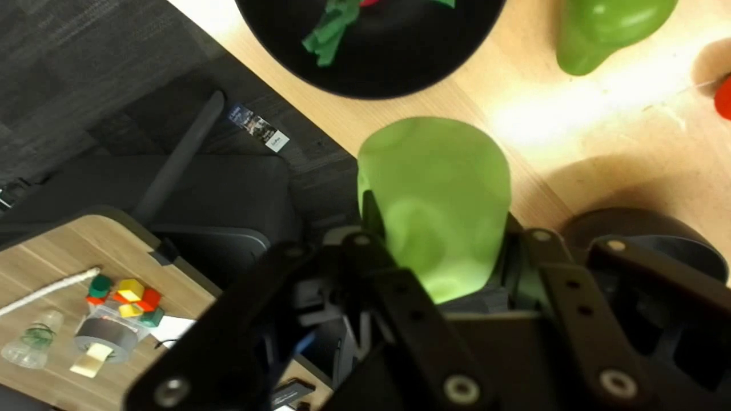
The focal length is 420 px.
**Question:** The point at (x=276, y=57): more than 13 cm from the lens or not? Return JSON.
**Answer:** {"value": true}

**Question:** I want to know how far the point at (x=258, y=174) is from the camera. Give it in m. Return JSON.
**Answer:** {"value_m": 1.453}

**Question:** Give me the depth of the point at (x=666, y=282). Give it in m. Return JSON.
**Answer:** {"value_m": 0.105}

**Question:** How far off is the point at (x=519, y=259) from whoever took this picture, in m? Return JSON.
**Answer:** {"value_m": 0.122}

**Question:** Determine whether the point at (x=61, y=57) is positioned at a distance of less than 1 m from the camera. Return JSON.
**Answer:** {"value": false}

